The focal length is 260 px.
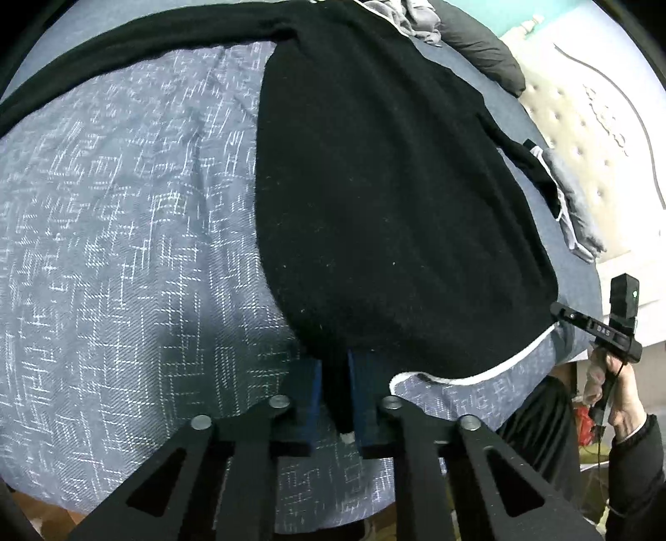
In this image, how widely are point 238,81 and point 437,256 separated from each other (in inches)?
8.92

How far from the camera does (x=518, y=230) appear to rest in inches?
9.82

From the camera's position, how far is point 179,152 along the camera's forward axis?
124mm

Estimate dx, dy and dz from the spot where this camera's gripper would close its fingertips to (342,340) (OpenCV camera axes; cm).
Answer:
(0.4, -0.5, 0.2)

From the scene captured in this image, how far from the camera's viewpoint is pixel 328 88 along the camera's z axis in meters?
0.193

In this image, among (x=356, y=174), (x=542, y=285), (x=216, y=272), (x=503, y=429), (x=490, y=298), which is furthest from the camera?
(x=503, y=429)

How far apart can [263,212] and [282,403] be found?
0.341 feet

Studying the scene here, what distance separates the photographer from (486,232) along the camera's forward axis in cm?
22.7

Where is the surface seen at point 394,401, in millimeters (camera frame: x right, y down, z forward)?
(20, 39, 78)

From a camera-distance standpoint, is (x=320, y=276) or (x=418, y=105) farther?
(x=418, y=105)

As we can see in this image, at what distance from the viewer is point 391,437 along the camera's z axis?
67 mm

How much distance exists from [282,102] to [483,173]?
23.1 centimetres

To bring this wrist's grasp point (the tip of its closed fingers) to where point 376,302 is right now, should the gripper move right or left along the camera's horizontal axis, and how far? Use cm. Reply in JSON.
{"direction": "right", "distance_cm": 2.5}

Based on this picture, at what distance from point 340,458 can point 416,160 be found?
235 millimetres

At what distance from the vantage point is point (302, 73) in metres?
0.188

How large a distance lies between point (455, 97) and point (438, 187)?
26.9 centimetres

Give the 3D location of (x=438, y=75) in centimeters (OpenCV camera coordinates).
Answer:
(19.0, -38.1, 32.1)

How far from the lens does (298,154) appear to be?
158 millimetres

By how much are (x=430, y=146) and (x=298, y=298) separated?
8.62 inches

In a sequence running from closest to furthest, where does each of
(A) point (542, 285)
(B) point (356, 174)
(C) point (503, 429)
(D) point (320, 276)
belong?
(D) point (320, 276) < (B) point (356, 174) < (A) point (542, 285) < (C) point (503, 429)

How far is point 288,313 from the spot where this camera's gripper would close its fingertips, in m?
0.031

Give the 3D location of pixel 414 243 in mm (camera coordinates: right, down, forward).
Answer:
(58, -30, 179)

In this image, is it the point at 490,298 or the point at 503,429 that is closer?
the point at 490,298

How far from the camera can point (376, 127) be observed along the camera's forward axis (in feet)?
0.656

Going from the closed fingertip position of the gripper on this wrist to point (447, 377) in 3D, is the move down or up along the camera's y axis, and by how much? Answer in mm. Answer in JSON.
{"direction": "down", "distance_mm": 29}

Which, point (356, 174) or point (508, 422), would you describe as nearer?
point (356, 174)

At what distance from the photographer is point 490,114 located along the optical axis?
0.382 metres
